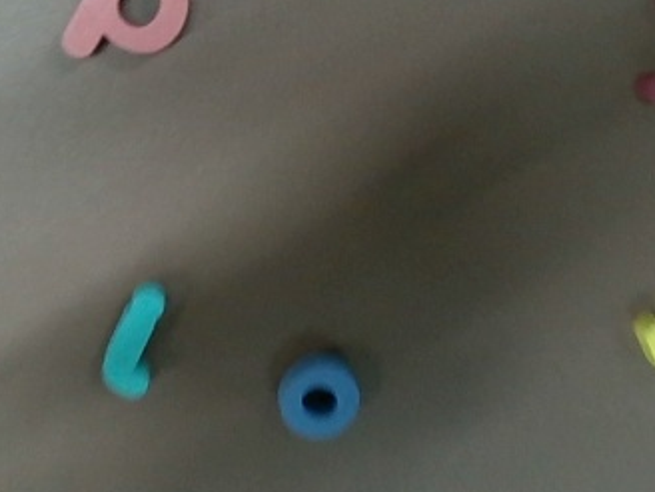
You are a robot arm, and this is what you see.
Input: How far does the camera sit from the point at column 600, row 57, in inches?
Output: 9.1 in
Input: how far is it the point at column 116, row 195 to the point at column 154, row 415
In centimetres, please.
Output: 7.1 cm
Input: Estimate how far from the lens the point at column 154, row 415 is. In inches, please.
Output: 9.4 in
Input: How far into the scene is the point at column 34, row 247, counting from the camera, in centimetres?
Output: 21.6 cm
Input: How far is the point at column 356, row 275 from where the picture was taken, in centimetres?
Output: 23.8 cm
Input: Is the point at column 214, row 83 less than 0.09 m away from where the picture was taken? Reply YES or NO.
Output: NO
